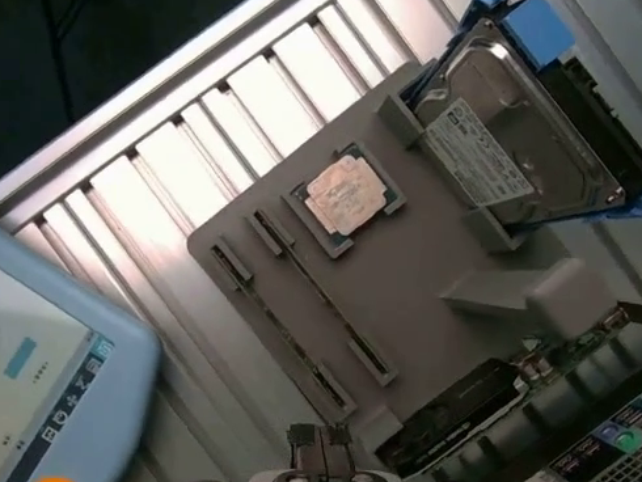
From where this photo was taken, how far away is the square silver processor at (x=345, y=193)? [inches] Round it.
14
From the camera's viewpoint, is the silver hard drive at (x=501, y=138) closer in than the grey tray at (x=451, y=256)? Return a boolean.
true
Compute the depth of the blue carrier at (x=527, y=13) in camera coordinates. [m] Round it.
0.22
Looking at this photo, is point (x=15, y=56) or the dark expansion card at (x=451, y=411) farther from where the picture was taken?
point (x=15, y=56)
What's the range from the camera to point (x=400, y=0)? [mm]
382
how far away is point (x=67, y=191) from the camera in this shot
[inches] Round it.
14
